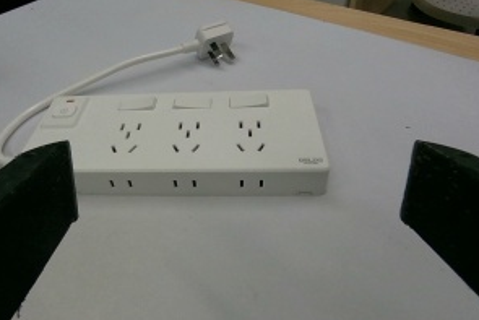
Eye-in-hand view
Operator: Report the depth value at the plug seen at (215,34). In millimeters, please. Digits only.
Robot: 346
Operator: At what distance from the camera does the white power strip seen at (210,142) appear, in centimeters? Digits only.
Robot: 24.2
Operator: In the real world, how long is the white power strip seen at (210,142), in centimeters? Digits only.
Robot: 20.9
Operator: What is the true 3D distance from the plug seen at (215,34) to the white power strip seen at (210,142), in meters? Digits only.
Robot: 0.145
